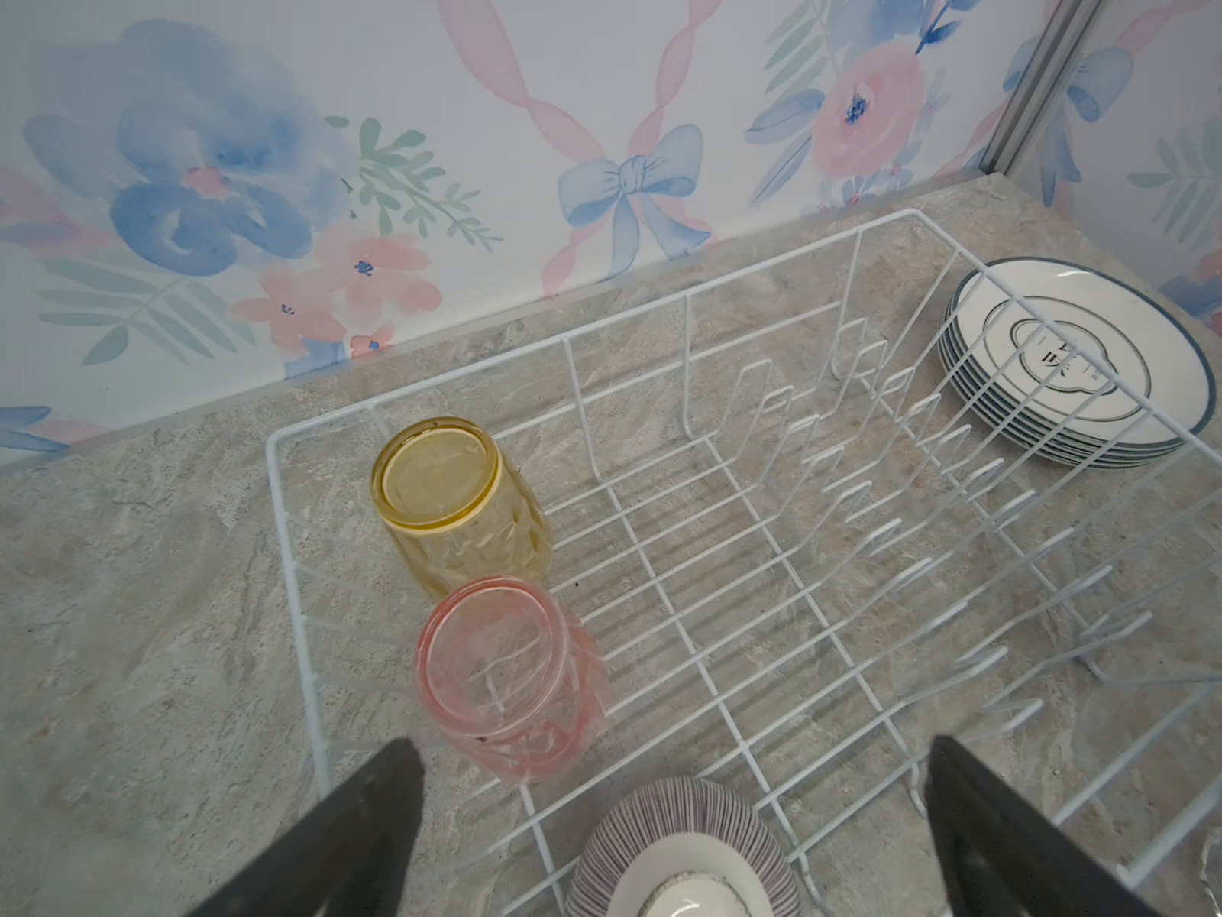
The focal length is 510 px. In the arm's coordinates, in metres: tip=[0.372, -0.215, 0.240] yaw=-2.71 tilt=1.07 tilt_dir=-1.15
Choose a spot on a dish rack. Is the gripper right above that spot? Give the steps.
Dish rack: at (839, 581)
Spot straight below the gripper: (660, 815)
Error right in the picture: about 0.124 m
Error up in the picture: about 0.129 m
Picture right, in the arm's axes = (cos(yaw), sin(yaw)) = (cos(-2.71), sin(-2.71)) = (-0.908, -0.418)
Picture up, in the arm's axes = (-sin(yaw), cos(yaw)) = (0.418, -0.908)
Move = error right * picture right + error up * picture up = 0.124 * (-0.908, -0.418) + 0.129 * (0.418, -0.908) = (-0.059, -0.169) m
Target = tip + move = (0.372, -0.215) + (-0.059, -0.169) = (0.313, -0.384) m
Distance to move = sqrt((-0.059)^2 + (-0.169)^2) = 0.179 m
Lined up (within 0.02 m)? 0.179 >= 0.02, so no
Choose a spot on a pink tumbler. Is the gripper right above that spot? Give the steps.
Pink tumbler: at (509, 663)
Spot straight below the gripper: (660, 815)
Error right in the picture: about -0.065 m
Error up in the picture: about 0.051 m
Picture right, in the arm's axes = (cos(yaw), sin(yaw)) = (cos(-2.71), sin(-2.71)) = (-0.908, -0.418)
Picture up, in the arm's axes = (-sin(yaw), cos(yaw)) = (0.418, -0.908)
Move = error right * picture right + error up * picture up = -0.065 * (-0.908, -0.418) + 0.051 * (0.418, -0.908) = (0.080, -0.019) m
Target = tip + move = (0.372, -0.215) + (0.080, -0.019) = (0.452, -0.234) m
Distance to move = sqrt(0.080^2 + (-0.019)^2) = 0.082 m
Lined up (within 0.02 m)? 0.082 >= 0.02, so no
